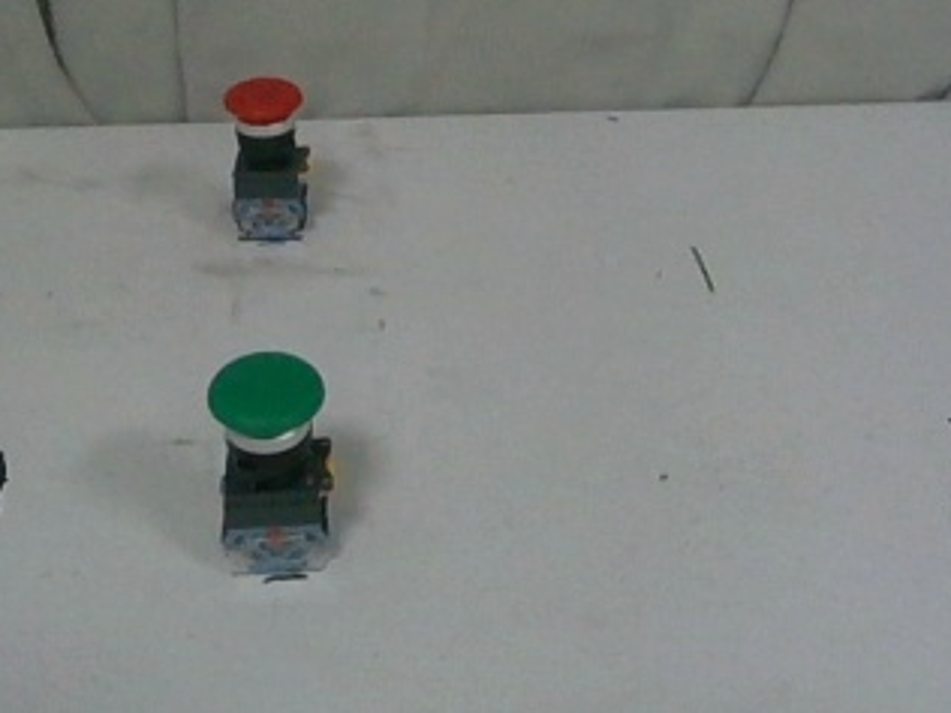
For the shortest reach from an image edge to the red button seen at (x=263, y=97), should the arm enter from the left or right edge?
left
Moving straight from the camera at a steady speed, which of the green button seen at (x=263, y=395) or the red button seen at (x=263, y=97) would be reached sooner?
the green button
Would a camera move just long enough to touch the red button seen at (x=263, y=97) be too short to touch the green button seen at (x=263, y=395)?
no
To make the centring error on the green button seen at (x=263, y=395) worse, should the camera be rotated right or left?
right
